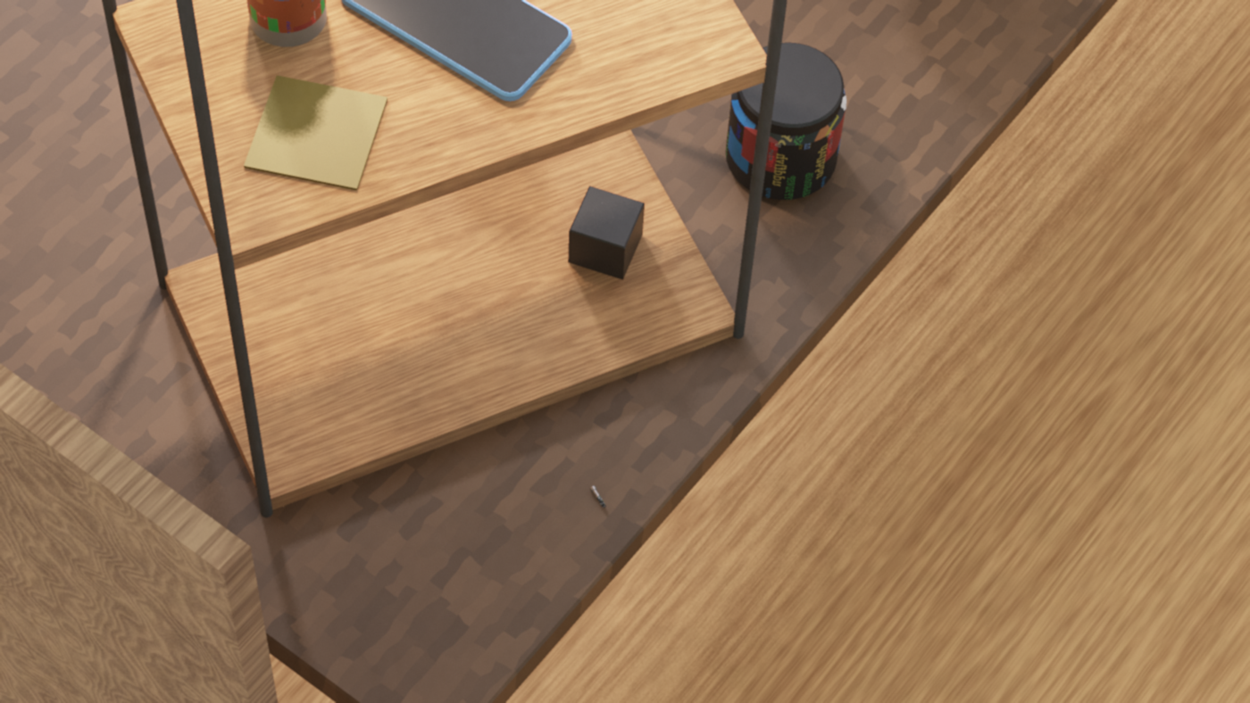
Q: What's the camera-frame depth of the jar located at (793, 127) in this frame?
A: That's 211 centimetres.
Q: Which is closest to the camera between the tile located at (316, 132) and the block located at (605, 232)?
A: The tile, by the look of it.
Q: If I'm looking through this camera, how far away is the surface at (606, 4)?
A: Depth: 187 centimetres.
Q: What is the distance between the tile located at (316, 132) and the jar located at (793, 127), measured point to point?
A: About 45 centimetres apart.
